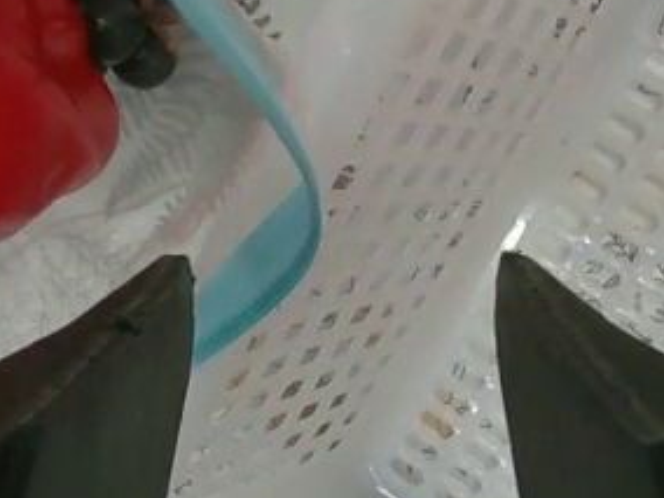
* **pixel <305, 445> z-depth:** 26.6 cm.
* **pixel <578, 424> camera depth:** 9.8 cm.
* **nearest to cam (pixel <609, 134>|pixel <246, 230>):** Pixel <246, 230>.
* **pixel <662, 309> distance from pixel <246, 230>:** 13.2 cm.
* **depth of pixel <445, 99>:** 19.5 cm.
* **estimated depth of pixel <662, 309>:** 25.0 cm.
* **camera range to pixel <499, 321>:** 15.0 cm.
